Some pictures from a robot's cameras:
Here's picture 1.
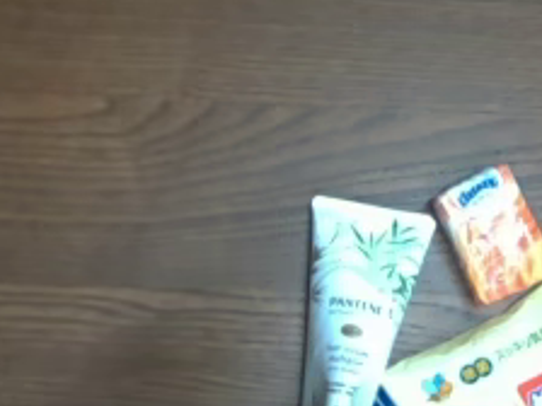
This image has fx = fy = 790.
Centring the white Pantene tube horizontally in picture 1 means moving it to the left.
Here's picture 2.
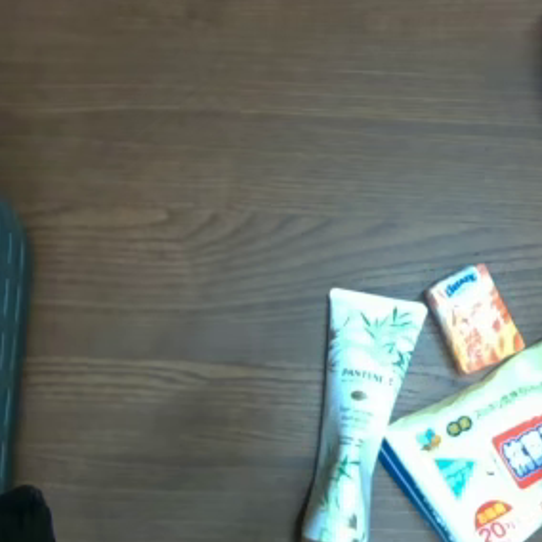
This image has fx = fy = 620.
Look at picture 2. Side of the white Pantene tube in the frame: right.
